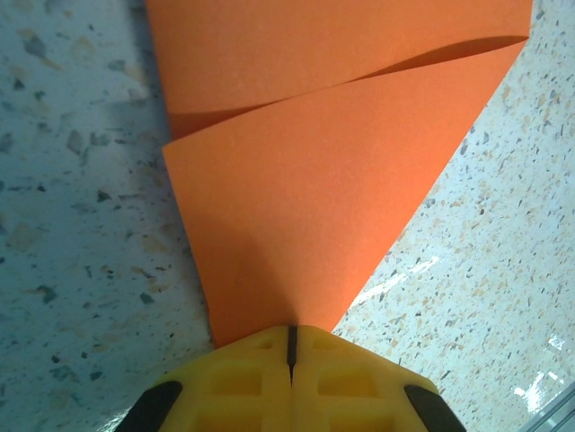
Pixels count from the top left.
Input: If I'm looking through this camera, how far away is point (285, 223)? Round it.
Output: about 8 centimetres
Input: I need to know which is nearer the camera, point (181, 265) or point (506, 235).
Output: point (181, 265)
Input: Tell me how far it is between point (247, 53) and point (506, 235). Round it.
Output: about 12 centimetres
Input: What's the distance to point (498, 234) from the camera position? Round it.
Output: about 13 centimetres
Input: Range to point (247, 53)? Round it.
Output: about 6 centimetres
